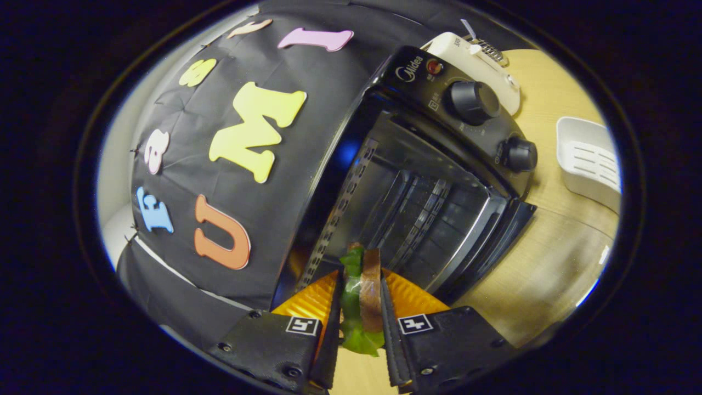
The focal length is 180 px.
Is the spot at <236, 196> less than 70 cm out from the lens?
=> Yes.
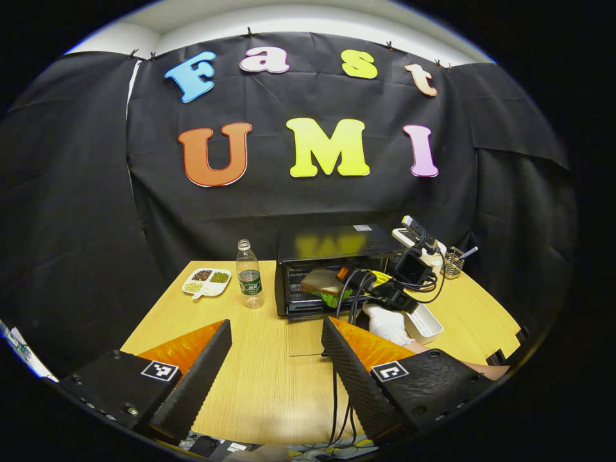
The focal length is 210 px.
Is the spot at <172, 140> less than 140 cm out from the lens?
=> Yes.
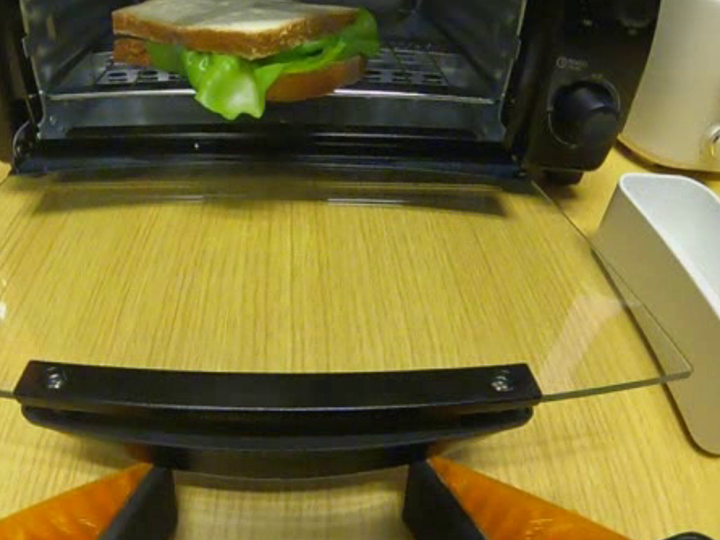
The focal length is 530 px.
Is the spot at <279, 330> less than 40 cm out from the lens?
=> Yes.
